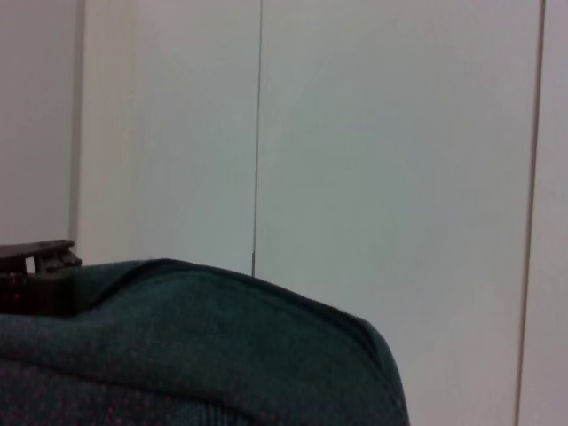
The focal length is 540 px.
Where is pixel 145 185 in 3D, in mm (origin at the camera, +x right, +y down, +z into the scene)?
(-242, -50, 903)

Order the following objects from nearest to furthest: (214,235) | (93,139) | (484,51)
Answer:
(484,51), (214,235), (93,139)

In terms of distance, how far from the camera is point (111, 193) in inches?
40.27

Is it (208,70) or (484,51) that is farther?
(208,70)

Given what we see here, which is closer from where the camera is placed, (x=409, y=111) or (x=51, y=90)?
(x=409, y=111)

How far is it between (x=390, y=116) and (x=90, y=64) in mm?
804

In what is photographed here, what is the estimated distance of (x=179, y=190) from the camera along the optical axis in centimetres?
81.0

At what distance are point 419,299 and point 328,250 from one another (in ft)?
0.393

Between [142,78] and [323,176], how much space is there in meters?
0.473

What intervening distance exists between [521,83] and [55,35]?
1.091 metres

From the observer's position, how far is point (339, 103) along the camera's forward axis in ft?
1.787

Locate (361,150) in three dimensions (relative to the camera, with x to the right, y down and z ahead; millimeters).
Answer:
(70, -63, 523)

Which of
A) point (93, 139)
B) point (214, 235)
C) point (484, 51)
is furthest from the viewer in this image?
point (93, 139)

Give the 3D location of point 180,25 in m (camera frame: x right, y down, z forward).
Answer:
(-0.160, -0.279, 0.792)

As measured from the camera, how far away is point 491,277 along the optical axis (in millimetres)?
424

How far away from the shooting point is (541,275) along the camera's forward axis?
1.287 ft

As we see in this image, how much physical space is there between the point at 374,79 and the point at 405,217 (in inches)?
5.30

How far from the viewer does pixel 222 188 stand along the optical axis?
2.356ft

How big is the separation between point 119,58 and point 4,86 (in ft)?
1.111

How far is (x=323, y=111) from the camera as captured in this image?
56.3 cm

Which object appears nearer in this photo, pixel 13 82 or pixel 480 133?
pixel 480 133

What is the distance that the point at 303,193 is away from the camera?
23.31 inches

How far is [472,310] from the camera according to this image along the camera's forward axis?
0.438 m
